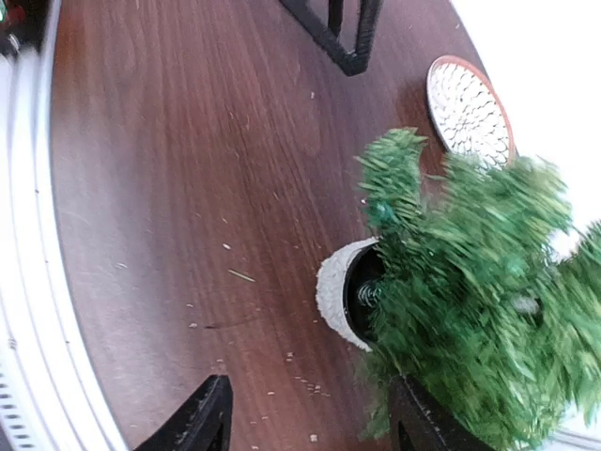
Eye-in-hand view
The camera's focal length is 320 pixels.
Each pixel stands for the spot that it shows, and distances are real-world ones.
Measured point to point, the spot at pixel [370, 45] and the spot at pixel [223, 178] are nineteen centimetres apart.
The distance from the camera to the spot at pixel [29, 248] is twenty-two centimetres.
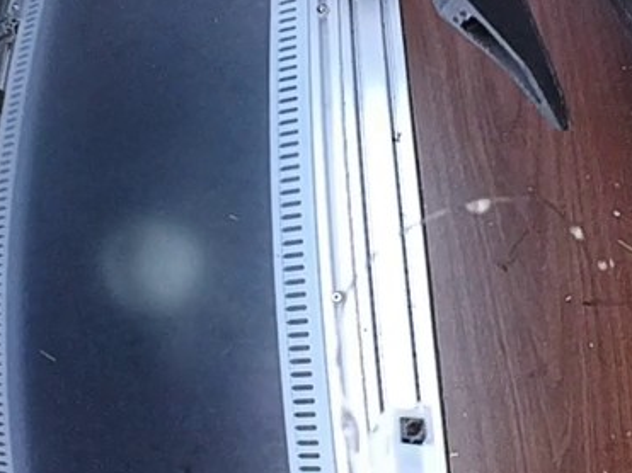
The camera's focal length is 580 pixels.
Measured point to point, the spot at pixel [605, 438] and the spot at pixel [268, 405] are twenty-seven centimetres apart.
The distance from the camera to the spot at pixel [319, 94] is fifty-one centimetres.
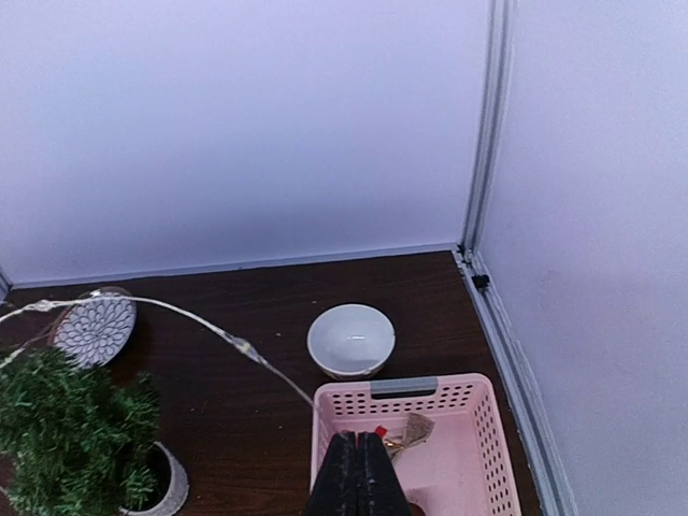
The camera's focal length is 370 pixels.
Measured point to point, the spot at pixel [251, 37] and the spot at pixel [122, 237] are forty-eight centimetres apart.
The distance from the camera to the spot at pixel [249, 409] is forty-seven centimetres.
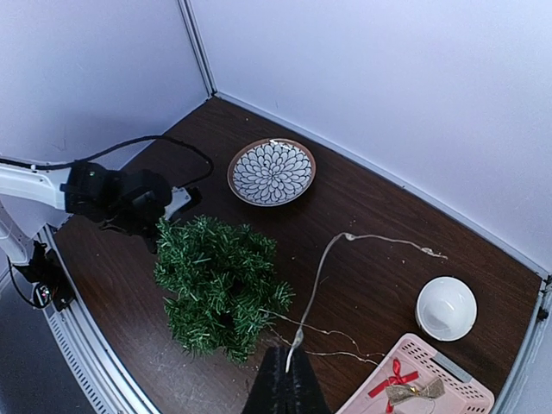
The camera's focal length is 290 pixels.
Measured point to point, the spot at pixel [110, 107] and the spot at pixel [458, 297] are ninety-eight centimetres apart.
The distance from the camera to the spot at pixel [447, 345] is forty-four centimetres.
